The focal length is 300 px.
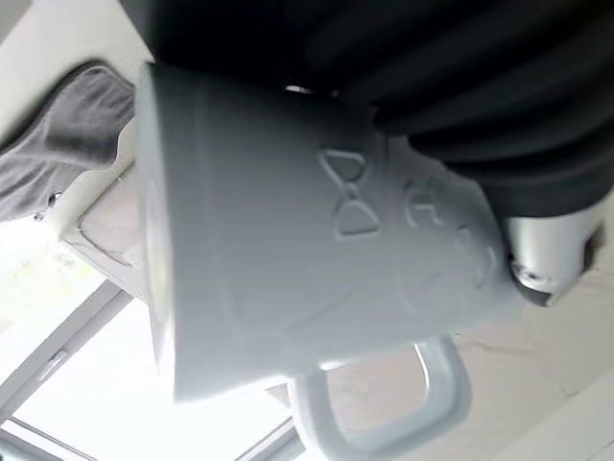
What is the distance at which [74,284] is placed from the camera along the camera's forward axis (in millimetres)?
776

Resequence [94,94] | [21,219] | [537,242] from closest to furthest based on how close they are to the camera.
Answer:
[537,242]
[94,94]
[21,219]

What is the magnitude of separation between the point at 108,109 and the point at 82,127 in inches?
1.58

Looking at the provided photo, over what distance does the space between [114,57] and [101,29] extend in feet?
0.171

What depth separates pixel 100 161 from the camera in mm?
442

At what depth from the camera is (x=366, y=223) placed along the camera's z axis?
0.064 metres

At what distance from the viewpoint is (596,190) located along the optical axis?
61 mm

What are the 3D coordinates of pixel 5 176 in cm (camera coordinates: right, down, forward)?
(-32.1, -7.5, 31.0)

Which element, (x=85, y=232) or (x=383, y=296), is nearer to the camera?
(x=383, y=296)

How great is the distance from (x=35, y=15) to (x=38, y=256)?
0.706 metres

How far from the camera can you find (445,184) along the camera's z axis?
0.241ft

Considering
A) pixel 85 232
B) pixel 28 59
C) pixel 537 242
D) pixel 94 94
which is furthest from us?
pixel 85 232

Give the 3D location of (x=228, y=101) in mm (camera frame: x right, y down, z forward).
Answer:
(-15, -26, 53)

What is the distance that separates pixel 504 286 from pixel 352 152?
2.44 inches

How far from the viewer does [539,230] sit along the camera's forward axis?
2.82 inches

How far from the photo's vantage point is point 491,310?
8.7 cm

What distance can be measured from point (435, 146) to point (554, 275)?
0.170 feet

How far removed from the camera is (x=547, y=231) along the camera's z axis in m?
0.071

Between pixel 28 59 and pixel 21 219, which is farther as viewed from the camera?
pixel 21 219

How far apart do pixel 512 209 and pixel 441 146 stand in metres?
0.025

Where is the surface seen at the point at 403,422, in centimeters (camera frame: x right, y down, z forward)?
(2.5, 4.8, 8.2)

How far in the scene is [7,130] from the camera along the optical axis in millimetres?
264
